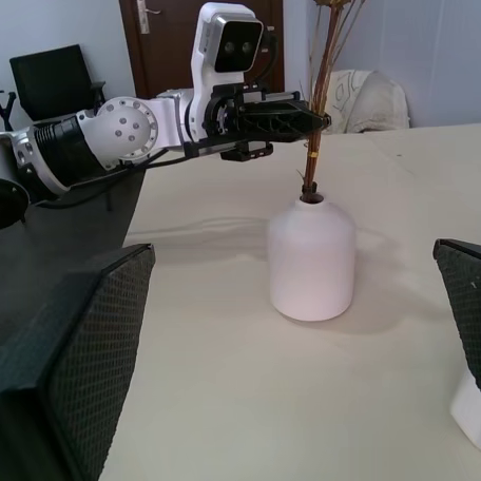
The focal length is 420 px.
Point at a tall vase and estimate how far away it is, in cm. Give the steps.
Location: (313, 235)
Edge pixels: (311, 203), (311, 321)
Apparent span = 321 - 203 = 118 px
True span ≈ 9.3 cm
Depth = focal length * true span / apparent span = 420 * 9.3 / 118 = 33.1 cm
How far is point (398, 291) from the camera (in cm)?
37.7
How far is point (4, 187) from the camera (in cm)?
33.3
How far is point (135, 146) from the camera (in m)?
0.37
